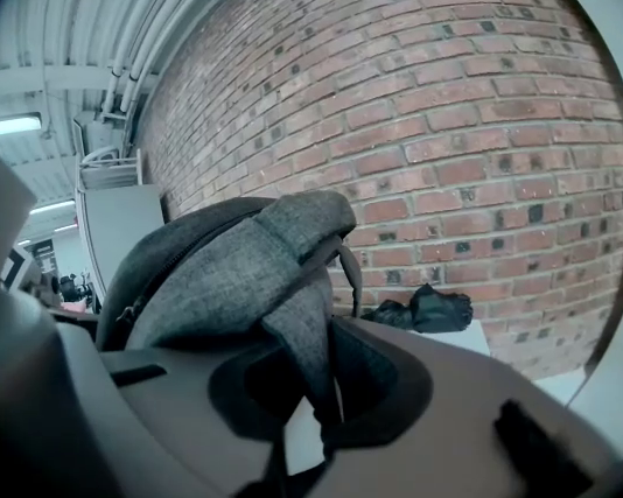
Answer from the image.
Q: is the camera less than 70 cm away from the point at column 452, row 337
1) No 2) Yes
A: 2) Yes
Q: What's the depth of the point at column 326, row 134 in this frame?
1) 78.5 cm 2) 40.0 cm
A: 2) 40.0 cm
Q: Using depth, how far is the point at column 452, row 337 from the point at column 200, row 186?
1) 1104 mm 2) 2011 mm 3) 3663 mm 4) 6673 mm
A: 1) 1104 mm
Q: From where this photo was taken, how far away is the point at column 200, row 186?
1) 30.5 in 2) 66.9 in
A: 1) 30.5 in
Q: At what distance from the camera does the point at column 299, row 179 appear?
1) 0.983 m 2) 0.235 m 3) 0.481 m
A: 3) 0.481 m
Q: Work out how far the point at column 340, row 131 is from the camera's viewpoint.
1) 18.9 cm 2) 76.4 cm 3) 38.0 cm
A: 3) 38.0 cm
